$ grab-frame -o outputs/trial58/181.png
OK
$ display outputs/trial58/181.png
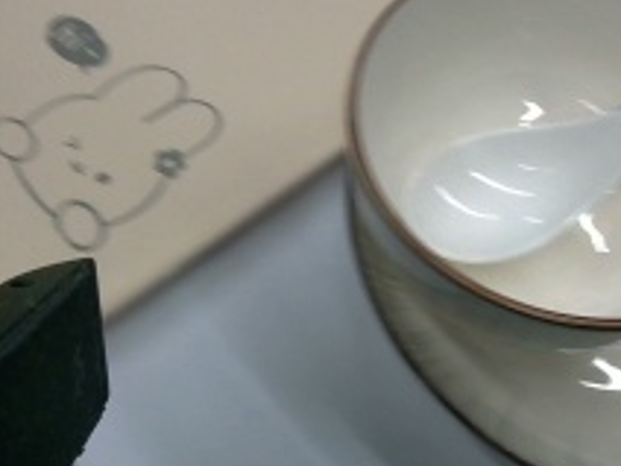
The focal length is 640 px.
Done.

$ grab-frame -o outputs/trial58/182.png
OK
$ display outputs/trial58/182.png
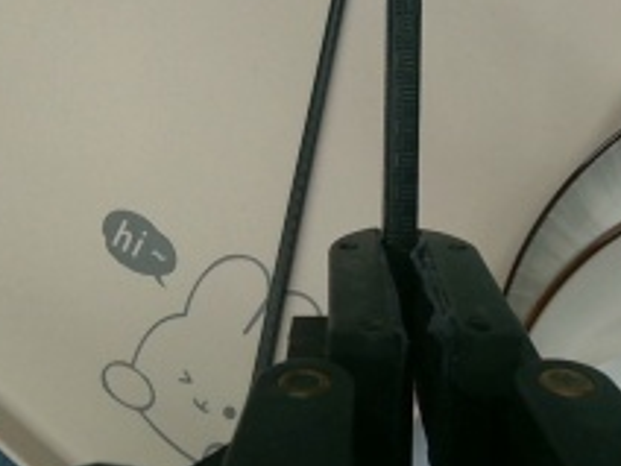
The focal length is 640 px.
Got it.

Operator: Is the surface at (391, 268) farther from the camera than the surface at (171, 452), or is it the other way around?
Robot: surface at (171, 452)
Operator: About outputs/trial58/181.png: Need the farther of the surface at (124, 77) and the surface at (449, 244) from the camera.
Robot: surface at (124, 77)
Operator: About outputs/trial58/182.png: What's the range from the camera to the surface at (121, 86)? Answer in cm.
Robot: 23.6
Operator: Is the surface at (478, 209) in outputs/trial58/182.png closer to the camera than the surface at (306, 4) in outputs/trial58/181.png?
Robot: Yes
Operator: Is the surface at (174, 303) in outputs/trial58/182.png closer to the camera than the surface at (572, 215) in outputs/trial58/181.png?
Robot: No
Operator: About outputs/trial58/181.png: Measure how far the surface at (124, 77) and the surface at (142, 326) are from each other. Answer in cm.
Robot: 10.3
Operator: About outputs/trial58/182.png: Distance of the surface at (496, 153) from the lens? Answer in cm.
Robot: 20.3
